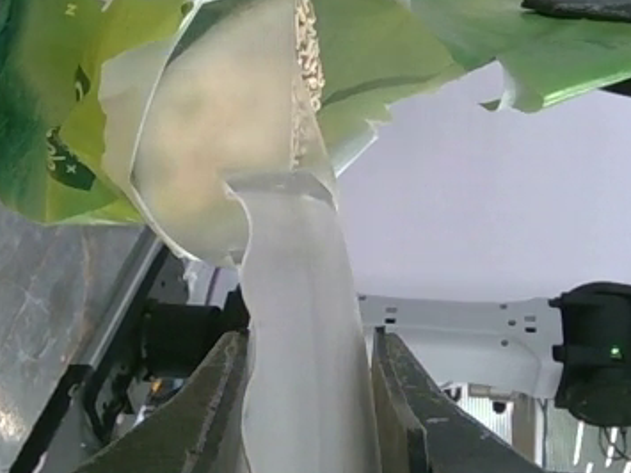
What's the straight distance from the surface at (x=15, y=11) over to the surface at (x=119, y=415), in cm?
roughly 41.6 centimeters
what is distance of the surface at (x=45, y=294) to the camera
Answer in cm.
The camera is 51.0 centimeters from the surface at (x=45, y=294).
Ranking the surface at (x=15, y=11) and the surface at (x=191, y=269) by distance from the camera, which comes out farther?
The surface at (x=191, y=269) sits farther back.
